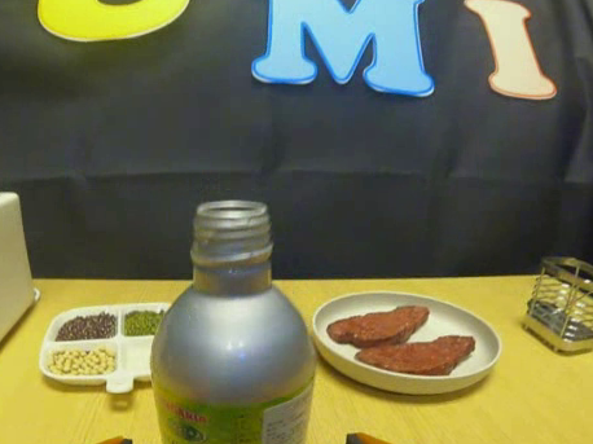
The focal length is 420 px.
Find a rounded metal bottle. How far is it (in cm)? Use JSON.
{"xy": [233, 357], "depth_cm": 12.5}
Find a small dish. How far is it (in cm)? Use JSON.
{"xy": [452, 319], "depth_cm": 42.0}
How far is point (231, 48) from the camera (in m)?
0.57
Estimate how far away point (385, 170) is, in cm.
66.2
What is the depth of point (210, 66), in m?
0.57
